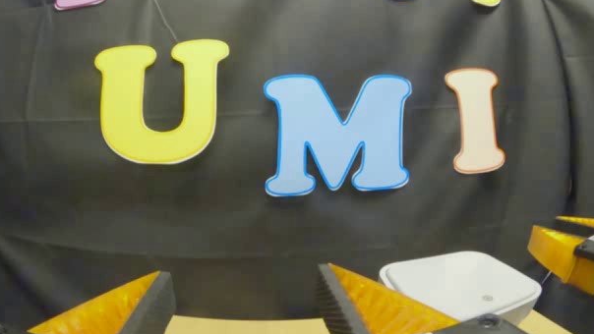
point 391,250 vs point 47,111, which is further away Point 391,250 is further away.
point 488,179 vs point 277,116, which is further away Point 488,179 is further away.
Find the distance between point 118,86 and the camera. Close to 0.706 metres.
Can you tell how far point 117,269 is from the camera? 0.754 metres or so.
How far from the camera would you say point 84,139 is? Maybe 0.702 metres.
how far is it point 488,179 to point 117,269 Close to 1.191 metres.
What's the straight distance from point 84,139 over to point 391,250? I'd say 0.948 metres.
